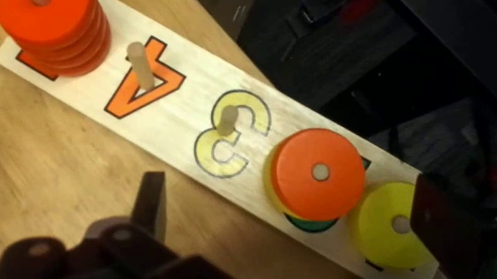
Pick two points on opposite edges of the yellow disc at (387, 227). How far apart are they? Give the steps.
Real size ≈ 3.4 cm
Edges: (377, 185), (397, 269)
Apparent size = sqrt((397 - 377)^2 + (269 - 185)^2) = 86 px
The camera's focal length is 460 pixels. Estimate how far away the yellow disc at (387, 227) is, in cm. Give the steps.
Distance from the camera = focal length * real size / apparent size = 460 * 3.4 / 86 = 18.2 cm
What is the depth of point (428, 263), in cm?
19.5
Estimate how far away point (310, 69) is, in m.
1.178
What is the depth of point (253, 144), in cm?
20.5
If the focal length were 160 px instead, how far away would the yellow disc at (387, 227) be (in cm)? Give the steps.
Distance from the camera = focal length * real size / apparent size = 160 * 3.4 / 86 = 6.3 cm
